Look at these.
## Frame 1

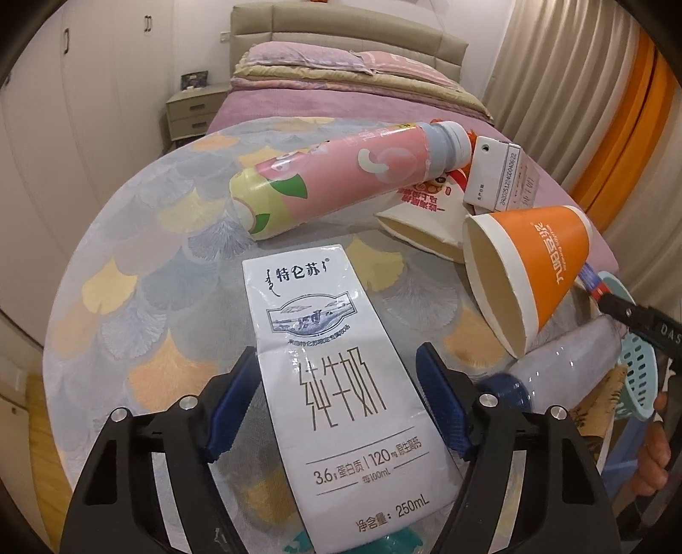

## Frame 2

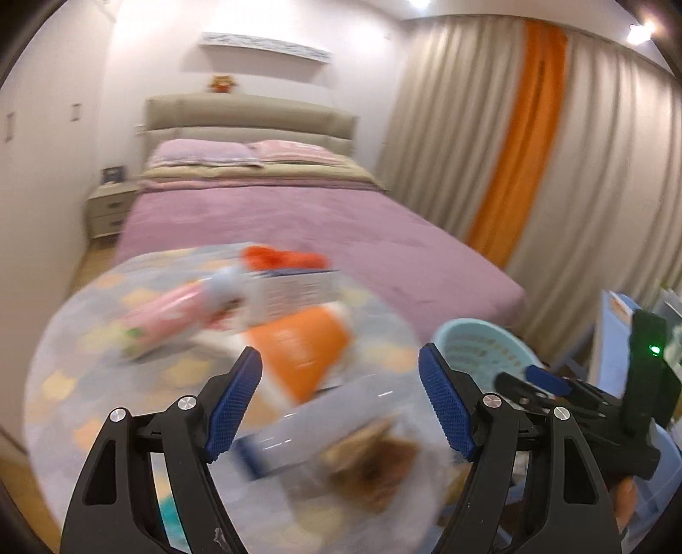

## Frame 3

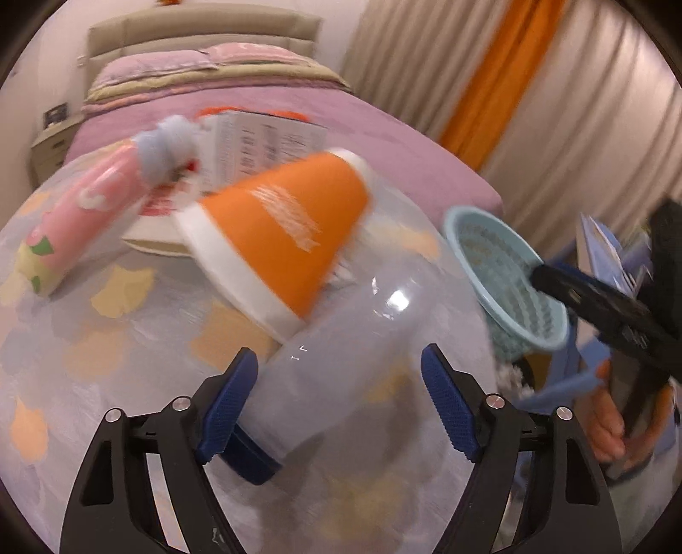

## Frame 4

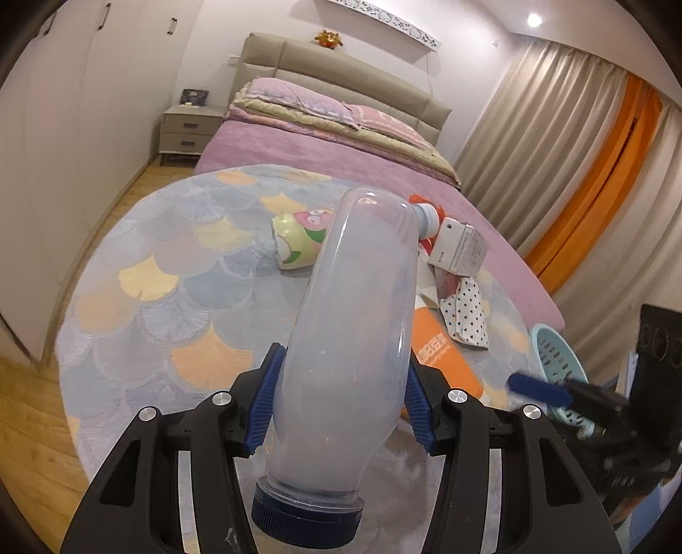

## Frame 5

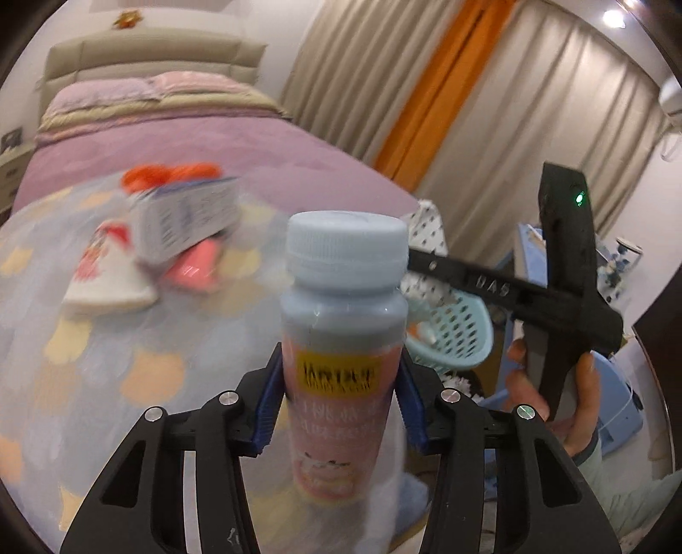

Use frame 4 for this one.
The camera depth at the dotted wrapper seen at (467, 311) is 285 millimeters.
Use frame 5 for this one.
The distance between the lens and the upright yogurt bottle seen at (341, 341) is 78 millimeters.
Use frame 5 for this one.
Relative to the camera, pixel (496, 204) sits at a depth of 1518 millimeters.
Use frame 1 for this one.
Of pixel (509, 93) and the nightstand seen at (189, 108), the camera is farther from pixel (509, 93).
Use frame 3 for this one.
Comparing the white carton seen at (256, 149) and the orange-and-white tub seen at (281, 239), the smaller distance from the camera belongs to the orange-and-white tub.
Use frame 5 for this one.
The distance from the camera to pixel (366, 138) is 1886 millimeters.
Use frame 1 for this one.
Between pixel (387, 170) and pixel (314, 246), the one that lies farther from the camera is pixel (314, 246).
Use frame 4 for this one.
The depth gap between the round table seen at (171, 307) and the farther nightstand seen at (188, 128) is 1254 millimeters.
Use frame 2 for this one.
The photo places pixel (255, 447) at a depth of 172 millimeters.
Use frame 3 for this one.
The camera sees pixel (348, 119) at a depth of 1057 millimeters.
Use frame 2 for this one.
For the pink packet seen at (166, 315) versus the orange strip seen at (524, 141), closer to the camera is the pink packet.
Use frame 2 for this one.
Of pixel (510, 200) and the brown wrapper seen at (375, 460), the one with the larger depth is pixel (510, 200).
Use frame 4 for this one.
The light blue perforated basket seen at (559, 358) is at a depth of 442 millimeters.
